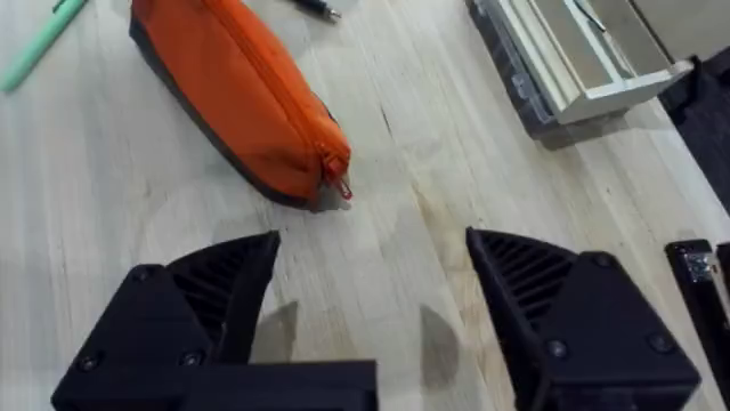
Question: Give the depth of point [291, 349] relative to the camera.
Answer: About 309 mm.

Question: I want to know how far point [159, 43] is from the camera.
Answer: 330 mm from the camera.

Question: In the actual world, point [45, 337] is how far from point [504, 80]?
Answer: I get 447 mm.

Question: Is point [334, 268] more distant from the camera than 420 mm?
Answer: no

Question: How distant is point [159, 43] from point [207, 42]?
Answer: Around 56 mm.

Question: Could you estimate how far point [495, 344] is from the camera?
Answer: Estimated at 335 mm.

Question: Which of point [207, 42] or point [504, 80] is the shorter distance from the camera?
Answer: I'd say point [207, 42].

